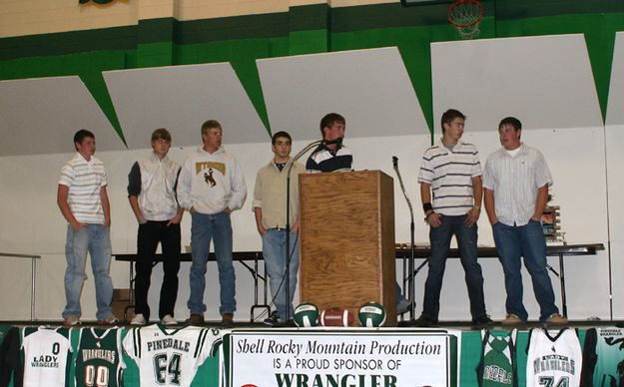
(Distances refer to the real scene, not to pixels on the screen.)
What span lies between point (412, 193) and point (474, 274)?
2549 mm

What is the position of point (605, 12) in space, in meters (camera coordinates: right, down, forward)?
(3.07, -1.89, 7.64)

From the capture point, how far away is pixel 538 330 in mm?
4066

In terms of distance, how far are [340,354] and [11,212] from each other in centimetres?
658

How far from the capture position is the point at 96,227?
6340 mm

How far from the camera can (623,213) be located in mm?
7496

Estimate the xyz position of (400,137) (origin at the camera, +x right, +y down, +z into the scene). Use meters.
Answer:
(1.00, -0.63, 8.20)

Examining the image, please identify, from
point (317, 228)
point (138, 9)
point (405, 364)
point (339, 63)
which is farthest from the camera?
point (138, 9)

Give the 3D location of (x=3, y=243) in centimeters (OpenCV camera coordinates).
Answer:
(-395, 64, 935)

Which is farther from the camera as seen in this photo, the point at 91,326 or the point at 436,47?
the point at 436,47

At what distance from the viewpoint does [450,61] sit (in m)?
7.40

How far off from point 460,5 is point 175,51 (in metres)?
3.51

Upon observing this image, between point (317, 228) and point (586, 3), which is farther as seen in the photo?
point (586, 3)

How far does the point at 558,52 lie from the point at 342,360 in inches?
172

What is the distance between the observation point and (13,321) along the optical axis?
26.9 ft

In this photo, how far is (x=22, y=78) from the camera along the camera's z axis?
931 cm

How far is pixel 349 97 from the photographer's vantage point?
789 centimetres

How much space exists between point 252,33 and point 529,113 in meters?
3.46

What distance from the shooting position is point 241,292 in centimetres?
841

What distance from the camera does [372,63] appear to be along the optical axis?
758 cm

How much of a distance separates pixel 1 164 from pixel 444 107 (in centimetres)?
571

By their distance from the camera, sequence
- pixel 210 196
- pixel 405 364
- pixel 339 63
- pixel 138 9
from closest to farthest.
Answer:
pixel 405 364 < pixel 210 196 < pixel 339 63 < pixel 138 9

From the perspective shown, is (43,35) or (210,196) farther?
(43,35)
